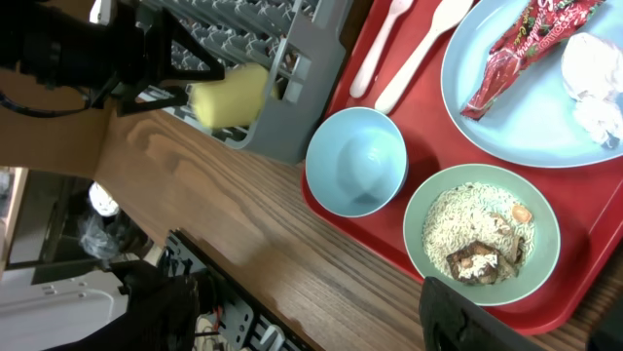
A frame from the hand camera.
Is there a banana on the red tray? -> No
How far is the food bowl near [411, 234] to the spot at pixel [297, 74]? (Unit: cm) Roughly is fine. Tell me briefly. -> Looks like 22 centimeters.
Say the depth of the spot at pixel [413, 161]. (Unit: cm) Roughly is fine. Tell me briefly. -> The spot at pixel [413, 161] sits about 35 centimeters away.
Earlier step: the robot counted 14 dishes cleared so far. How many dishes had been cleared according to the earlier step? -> 14 dishes
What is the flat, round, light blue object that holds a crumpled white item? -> A plate
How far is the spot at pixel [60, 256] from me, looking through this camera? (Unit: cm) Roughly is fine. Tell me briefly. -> Its depth is about 202 centimeters.
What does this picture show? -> A robot's workspace on a wooden table, with a red tray of used dishes, plastic utensils, food scraps and trash, next to a gray rack and a yellow sponge-like block held near a black gripper.
